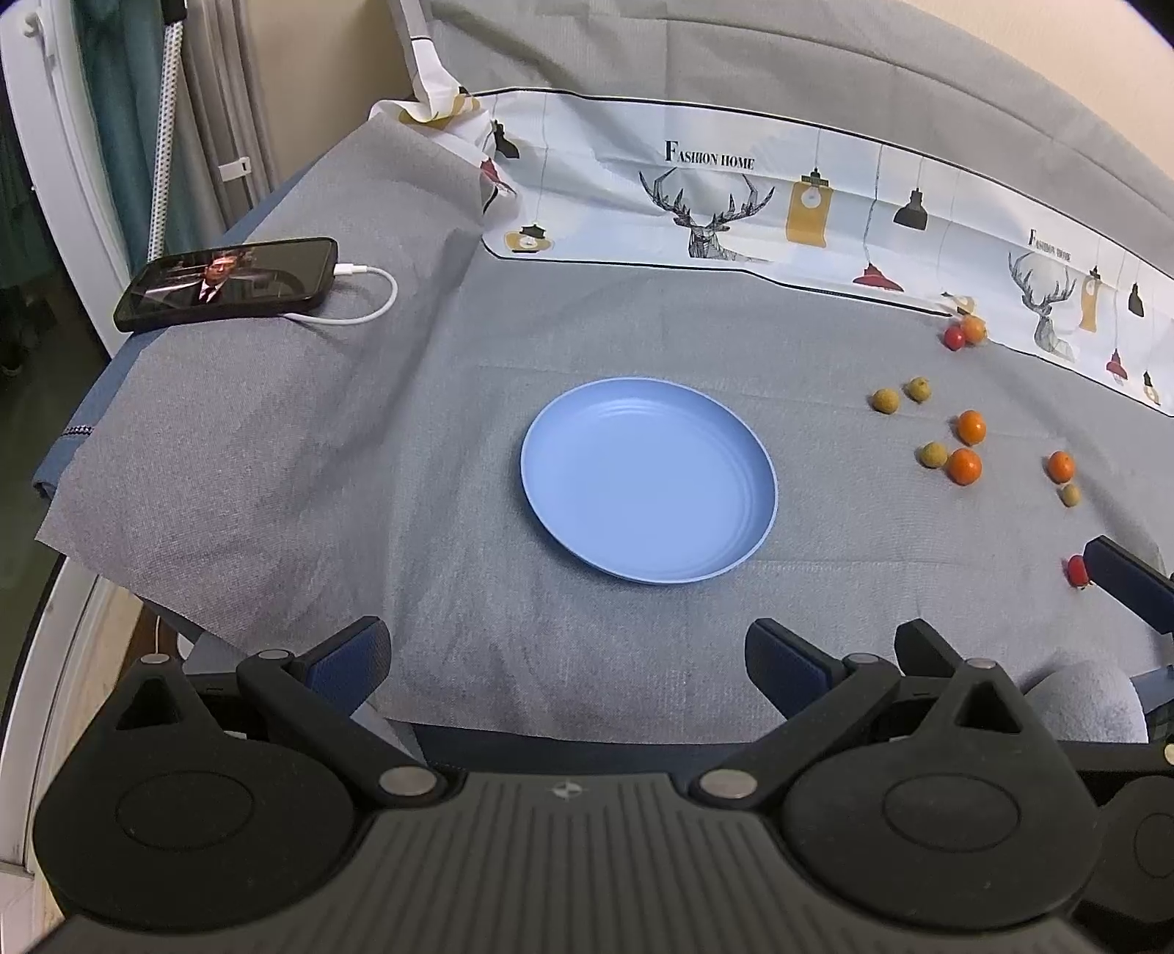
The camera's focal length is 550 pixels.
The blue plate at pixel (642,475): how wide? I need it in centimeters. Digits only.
19.3
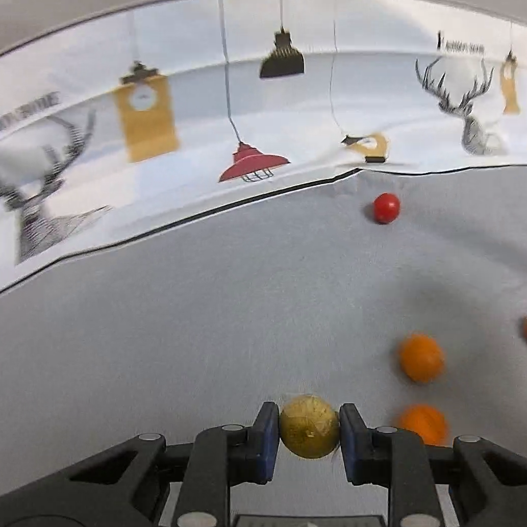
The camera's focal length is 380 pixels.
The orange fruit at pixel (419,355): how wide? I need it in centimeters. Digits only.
3.4
